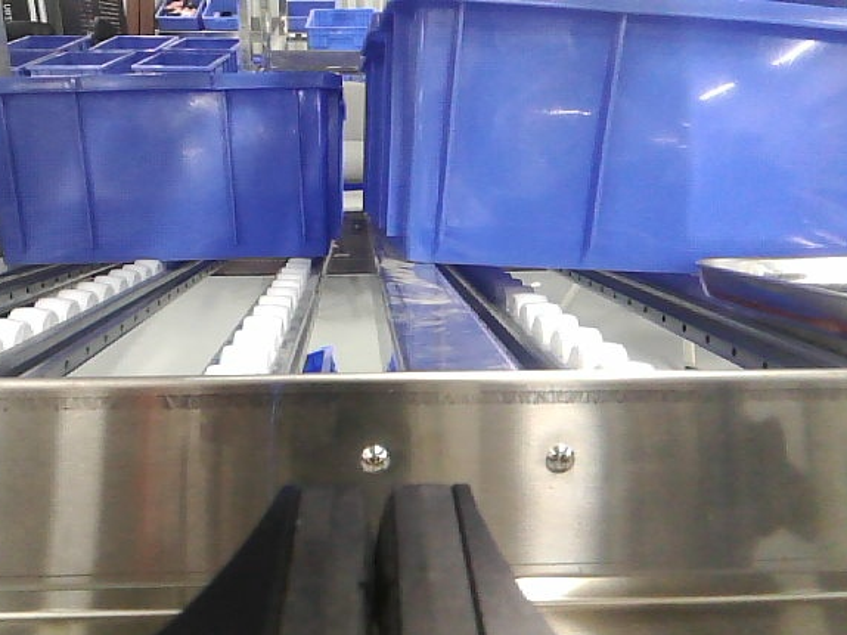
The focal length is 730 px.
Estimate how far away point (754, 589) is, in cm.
23.5
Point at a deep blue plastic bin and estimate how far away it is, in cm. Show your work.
Position in the image: (188, 163)
Edge pixels: (149, 73), (154, 258)
Apparent size = √((154 - 149)² + (258 - 73)²) = 185 px
Actual size ≈ 16.9 cm
Distance = focal length · actual size / apparent size = 730 · 16.9 / 185 = 66.7 cm
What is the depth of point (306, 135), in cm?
69.9
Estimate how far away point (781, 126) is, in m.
0.47
